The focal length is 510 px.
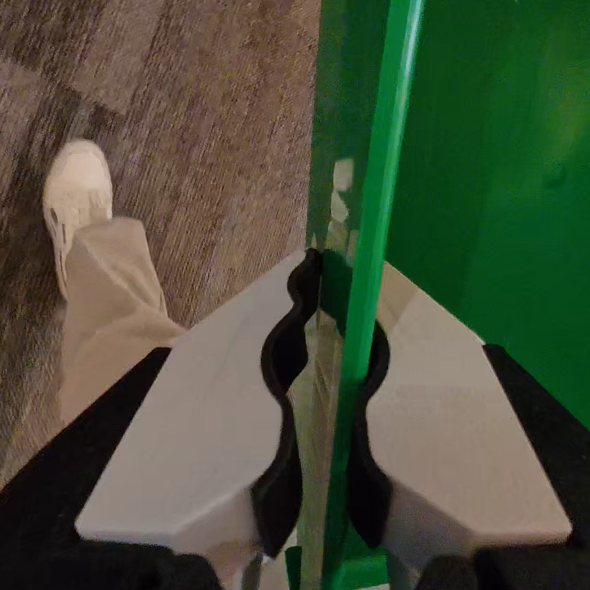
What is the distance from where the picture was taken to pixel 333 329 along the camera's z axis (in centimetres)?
11.0

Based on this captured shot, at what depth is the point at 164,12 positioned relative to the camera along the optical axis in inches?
40.37

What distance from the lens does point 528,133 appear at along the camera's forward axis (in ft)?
0.59

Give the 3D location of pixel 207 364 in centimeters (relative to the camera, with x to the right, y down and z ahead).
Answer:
(-1.5, 1.3, 9.3)

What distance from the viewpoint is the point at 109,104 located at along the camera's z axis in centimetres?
97.9

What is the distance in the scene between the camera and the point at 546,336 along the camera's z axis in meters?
0.22

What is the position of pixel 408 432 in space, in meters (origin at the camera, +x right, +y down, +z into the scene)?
(0.018, 0.021, 0.077)

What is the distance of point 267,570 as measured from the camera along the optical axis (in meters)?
0.46

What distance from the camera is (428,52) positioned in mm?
162

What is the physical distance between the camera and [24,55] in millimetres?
899

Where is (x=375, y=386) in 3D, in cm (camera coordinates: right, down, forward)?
(1.6, 1.7, 9.4)

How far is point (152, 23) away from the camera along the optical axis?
101.3 centimetres
